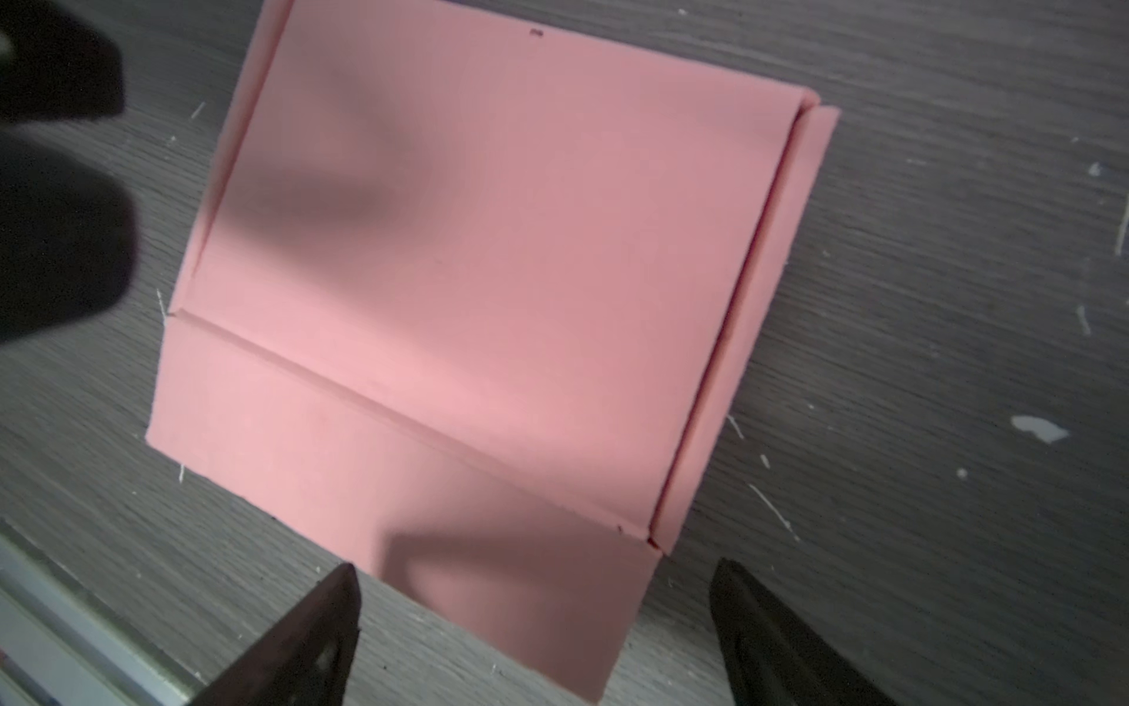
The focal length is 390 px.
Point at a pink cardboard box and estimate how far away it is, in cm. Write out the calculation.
Position in the image: (503, 207)
Edges: (199, 215), (728, 405)
Size in pixels = √((728 - 199)² + (405 - 215)²) = 562 px
Physical size ≈ 14.4 cm
Depth = focal length · physical size / size in pixels = 390 · 14.4 / 562 = 10.0 cm
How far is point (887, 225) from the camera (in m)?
0.117
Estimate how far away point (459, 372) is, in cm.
9.3
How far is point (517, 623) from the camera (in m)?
0.086
